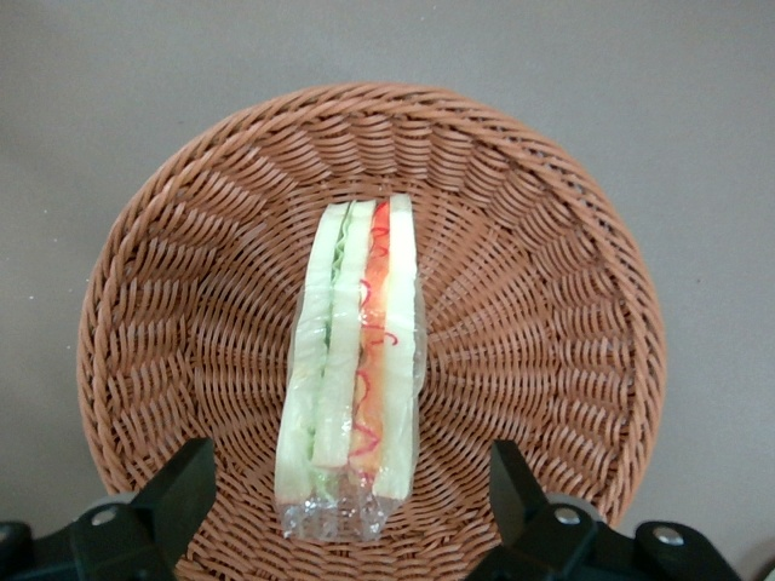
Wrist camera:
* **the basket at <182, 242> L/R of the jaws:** left
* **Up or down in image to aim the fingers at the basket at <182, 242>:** up
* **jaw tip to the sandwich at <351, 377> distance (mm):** 26
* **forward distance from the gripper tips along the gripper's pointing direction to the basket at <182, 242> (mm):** 95
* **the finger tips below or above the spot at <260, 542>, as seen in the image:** above
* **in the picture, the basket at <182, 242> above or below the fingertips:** above
